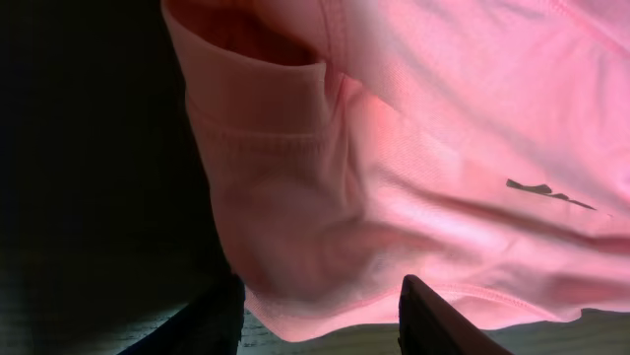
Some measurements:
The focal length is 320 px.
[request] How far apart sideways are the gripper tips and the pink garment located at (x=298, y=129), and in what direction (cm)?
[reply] left: 0.5
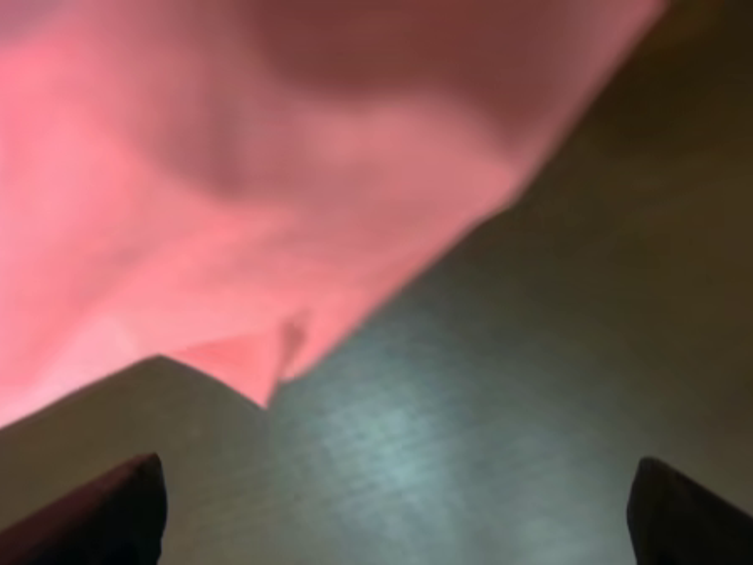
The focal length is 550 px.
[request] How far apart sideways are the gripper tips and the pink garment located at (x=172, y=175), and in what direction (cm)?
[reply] left: 6.5
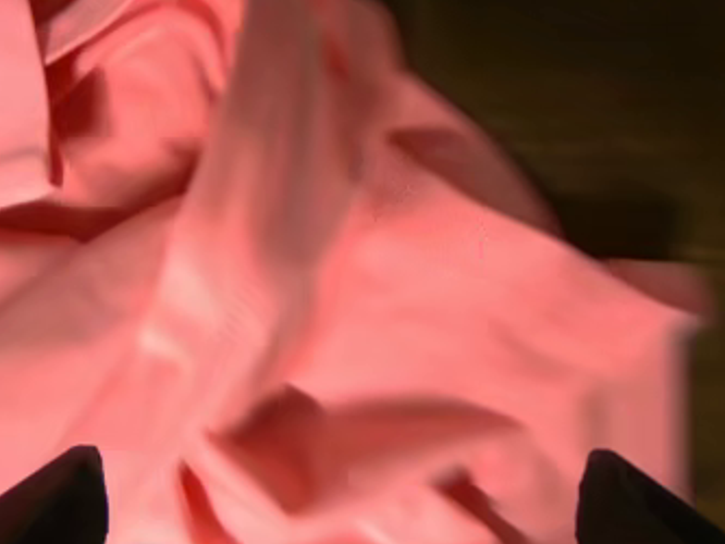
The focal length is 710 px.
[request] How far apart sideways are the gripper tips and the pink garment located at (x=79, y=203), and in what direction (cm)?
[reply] left: 6.7
